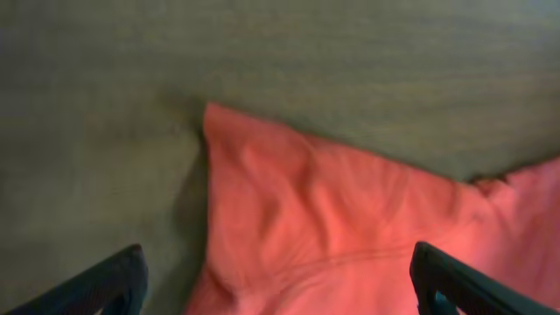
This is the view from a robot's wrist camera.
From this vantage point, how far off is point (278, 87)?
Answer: 6.9 in
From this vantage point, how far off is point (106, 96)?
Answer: 5.5 in
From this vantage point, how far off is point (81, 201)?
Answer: 5.3 in
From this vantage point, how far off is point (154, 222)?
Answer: 5.7 in
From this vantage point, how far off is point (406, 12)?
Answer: 8.7 in
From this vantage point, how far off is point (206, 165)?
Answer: 6.2 in
